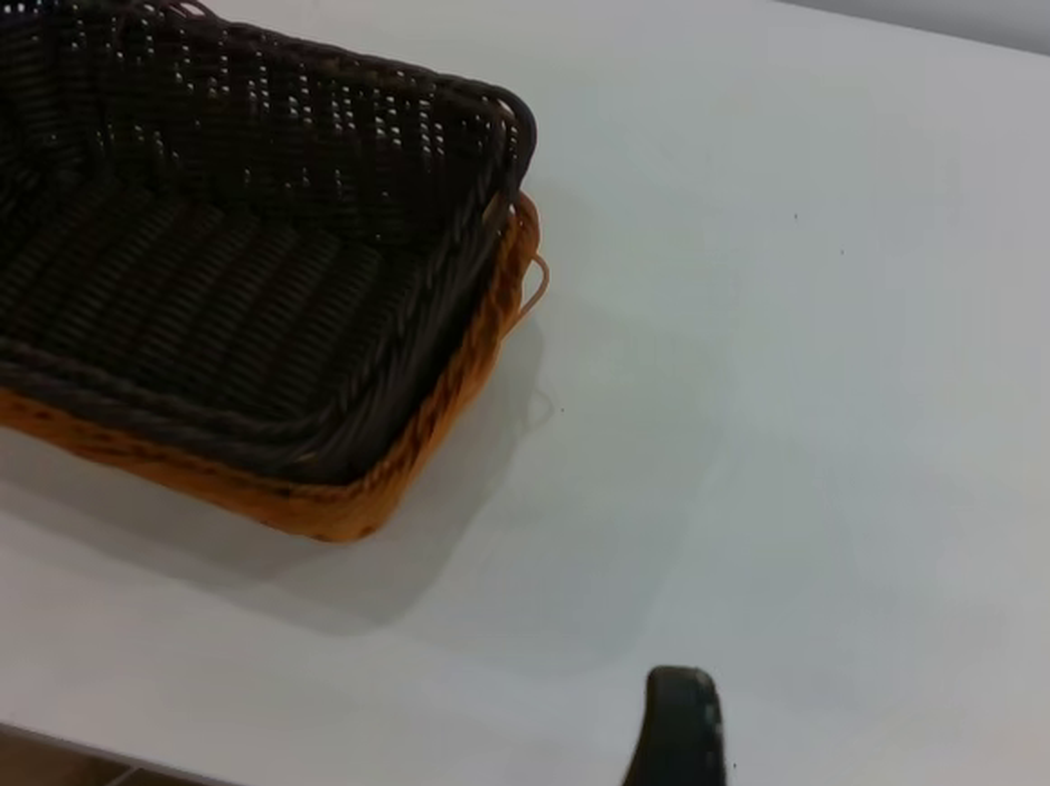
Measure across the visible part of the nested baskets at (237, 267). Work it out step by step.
Actual size ≈ 21.0 cm
Edges: (174, 489), (302, 40)
Apparent size = √((302 - 174)² + (489 - 40)²) = 467 px
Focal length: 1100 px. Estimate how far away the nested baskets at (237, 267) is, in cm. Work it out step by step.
Depth = focal length × actual size / apparent size = 1100 × 21.0 / 467 = 49.5 cm
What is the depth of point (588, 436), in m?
0.560
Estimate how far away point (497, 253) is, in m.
0.493
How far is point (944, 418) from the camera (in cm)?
57.6
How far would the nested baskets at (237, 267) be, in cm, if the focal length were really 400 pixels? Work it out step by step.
Depth = focal length × actual size / apparent size = 400 × 21.0 / 467 = 18.0 cm
